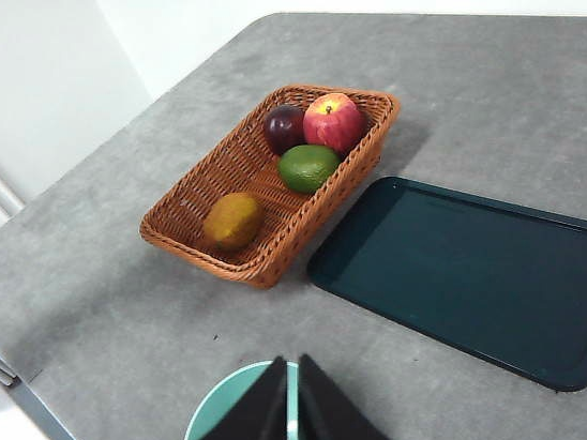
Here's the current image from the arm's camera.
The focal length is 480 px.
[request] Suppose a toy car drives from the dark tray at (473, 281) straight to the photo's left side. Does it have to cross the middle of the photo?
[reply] Yes
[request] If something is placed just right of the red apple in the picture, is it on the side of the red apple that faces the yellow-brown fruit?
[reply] No
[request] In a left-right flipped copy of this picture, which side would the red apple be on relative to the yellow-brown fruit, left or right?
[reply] Left
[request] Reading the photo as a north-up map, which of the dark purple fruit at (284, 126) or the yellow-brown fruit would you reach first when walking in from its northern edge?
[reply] The dark purple fruit
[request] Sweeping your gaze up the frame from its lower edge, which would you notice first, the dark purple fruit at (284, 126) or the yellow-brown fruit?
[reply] The yellow-brown fruit
